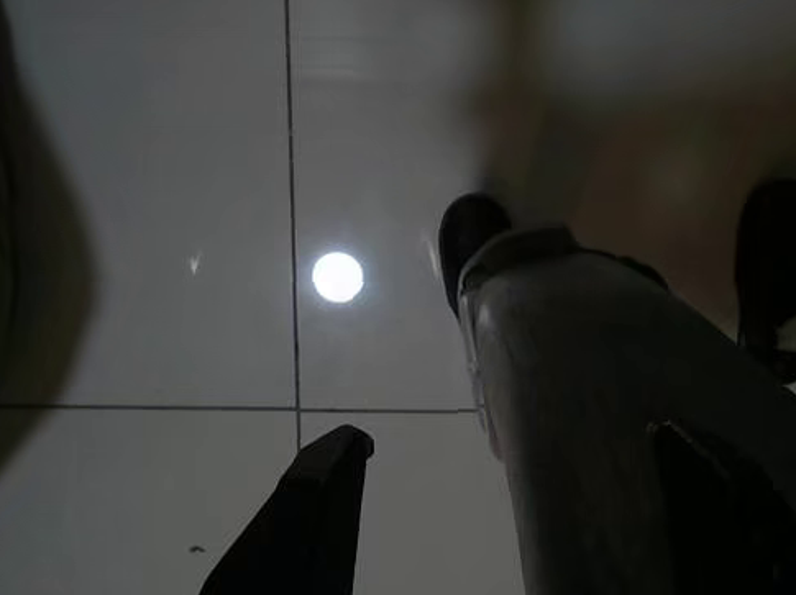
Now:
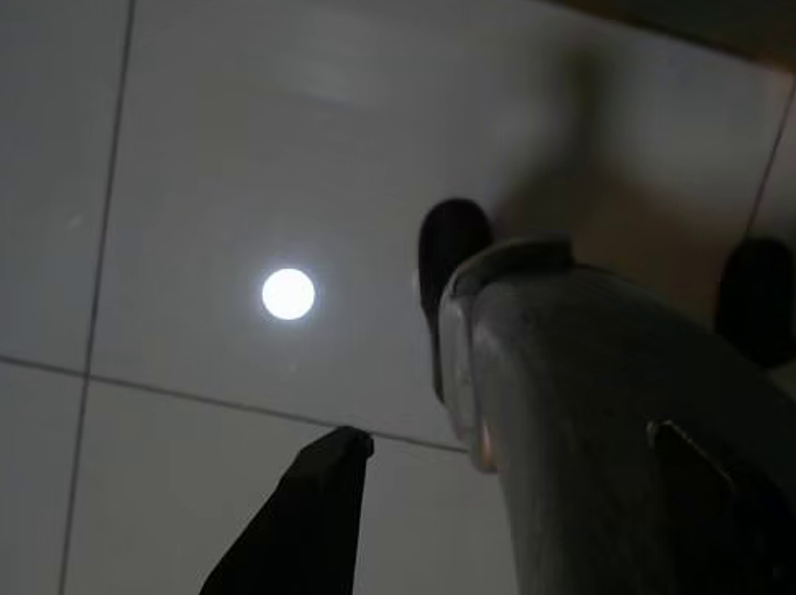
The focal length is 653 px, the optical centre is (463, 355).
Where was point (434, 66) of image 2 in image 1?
[609, 45]
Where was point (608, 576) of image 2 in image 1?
on the gripper
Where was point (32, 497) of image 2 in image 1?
hidden
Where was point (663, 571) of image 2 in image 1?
on the gripper
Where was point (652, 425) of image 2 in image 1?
on the gripper
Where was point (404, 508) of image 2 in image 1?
hidden
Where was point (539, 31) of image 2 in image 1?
out of view
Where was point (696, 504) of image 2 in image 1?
on the gripper
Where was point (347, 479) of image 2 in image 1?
on the gripper
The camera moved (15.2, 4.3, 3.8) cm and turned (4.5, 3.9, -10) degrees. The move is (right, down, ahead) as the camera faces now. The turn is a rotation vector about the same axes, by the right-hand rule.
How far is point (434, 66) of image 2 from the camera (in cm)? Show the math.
Match in image 1: (609, 45)
Lens distortion: small
With the camera's turn undone = (609, 45) rotated by (-4.5, -3.9, 10) degrees = (604, 134)
Shift in x = 604 − 434 = 170 px
Pixels from centre = 604 − 463 = 141 px
Depth = (focal length × move right − pixels from centre × move ahead) / shift = (653 × 15.2 − 141 × 3.8) / 170 = (9925.6 − 535.8) / 170 = 9389.8 / 170 = 55.2 cm
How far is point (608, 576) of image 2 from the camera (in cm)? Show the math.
Match in image 1: it moves with the camera, so can't triangulate
Estimated depth ≈ 10.9 cm
